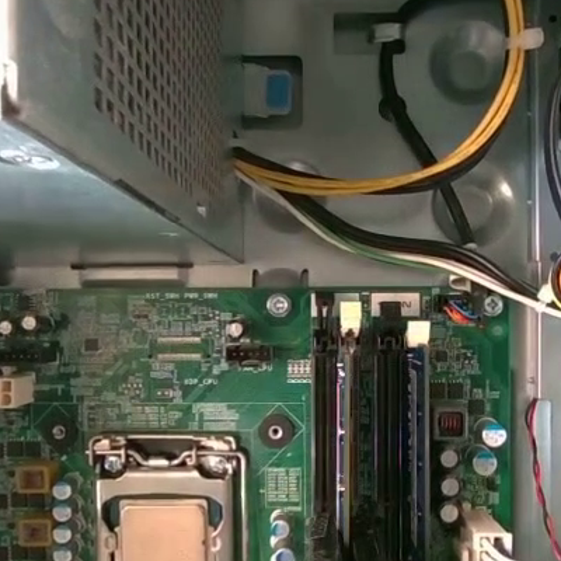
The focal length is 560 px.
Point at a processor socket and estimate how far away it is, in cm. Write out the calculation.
Pixel: (163, 543)
Endpoints: (97, 529), (242, 520)
Size in pixels = √((242 − 97)² + (529 − 520)²) = 145 px
Physical size ≈ 4.9 cm
Depth = focal length × physical size ÷ size in pixels = 560 × 4.9 ÷ 145 = 18.9 cm
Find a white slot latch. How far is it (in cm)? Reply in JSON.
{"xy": [348, 316], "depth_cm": 17.3}
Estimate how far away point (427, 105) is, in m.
0.198
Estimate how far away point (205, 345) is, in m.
0.191
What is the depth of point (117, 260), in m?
0.186
